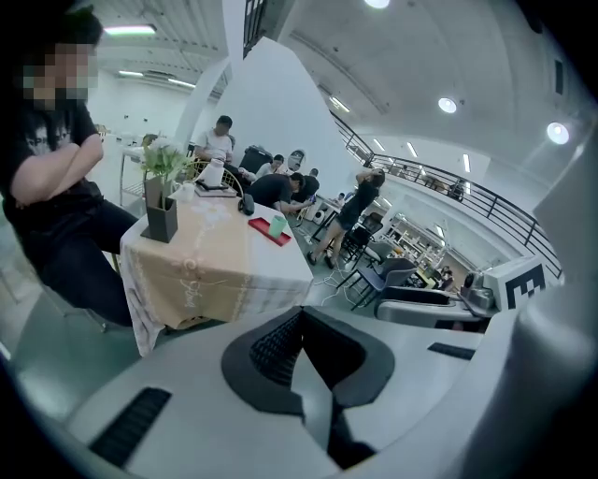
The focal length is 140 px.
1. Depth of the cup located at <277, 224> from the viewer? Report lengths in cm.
58.7 cm.
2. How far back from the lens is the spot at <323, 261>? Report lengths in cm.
219.0 cm.
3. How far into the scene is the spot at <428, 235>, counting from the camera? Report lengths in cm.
345.5 cm.
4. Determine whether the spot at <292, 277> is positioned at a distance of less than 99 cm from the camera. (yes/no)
Yes.
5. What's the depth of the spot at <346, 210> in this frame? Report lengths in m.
1.775 m.
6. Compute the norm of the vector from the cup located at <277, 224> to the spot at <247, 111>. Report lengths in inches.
129.9 in.
